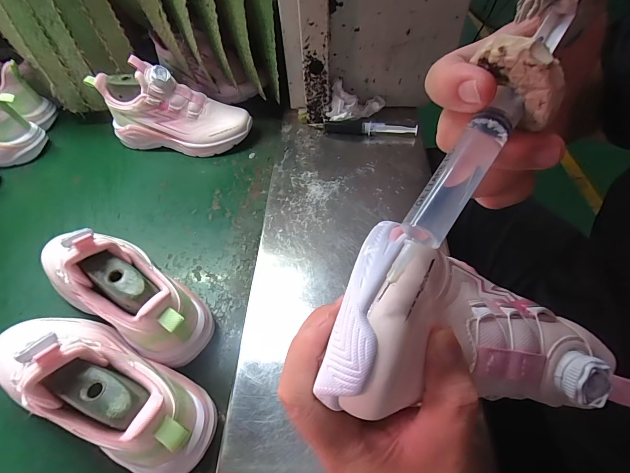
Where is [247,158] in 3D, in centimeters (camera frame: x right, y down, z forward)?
(-11.8, -13.6, 57.7)

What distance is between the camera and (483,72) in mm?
124

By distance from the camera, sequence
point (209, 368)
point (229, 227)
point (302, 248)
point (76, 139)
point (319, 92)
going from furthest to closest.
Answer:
1. point (76, 139)
2. point (319, 92)
3. point (229, 227)
4. point (302, 248)
5. point (209, 368)

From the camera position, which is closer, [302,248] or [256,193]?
[302,248]

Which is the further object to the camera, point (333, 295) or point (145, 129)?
point (145, 129)

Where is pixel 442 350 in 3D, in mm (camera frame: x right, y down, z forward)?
(56, 50, 146)

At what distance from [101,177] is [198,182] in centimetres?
17.9

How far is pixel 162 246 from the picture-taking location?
1.560 feet

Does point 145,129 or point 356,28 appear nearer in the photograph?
point 356,28

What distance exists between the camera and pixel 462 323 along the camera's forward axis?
0.565ft

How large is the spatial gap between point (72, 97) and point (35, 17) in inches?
5.04

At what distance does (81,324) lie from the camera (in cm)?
36.9

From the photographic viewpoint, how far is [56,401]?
0.832ft

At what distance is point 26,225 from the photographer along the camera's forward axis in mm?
505

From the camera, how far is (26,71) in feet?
2.049

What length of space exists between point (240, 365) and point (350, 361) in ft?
0.811

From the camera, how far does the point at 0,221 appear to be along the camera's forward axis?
1.682 ft

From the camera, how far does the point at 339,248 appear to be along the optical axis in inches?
16.34

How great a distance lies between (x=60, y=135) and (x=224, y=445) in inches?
26.46

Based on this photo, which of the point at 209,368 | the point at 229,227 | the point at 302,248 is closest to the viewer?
the point at 209,368

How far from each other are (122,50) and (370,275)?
2.086 ft

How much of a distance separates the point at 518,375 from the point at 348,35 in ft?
1.656

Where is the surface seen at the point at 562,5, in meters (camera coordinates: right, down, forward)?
(0.103, -0.096, 0.139)
